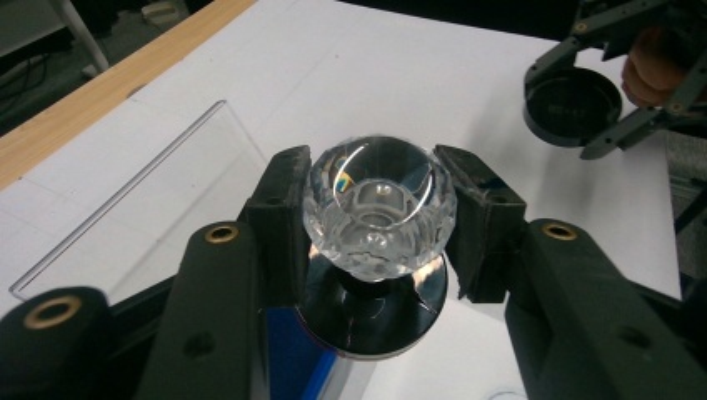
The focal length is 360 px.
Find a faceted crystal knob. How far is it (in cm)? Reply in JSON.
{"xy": [386, 212], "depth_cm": 9.4}
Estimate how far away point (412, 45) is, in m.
0.424
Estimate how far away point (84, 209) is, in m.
0.285
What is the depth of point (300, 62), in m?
0.408
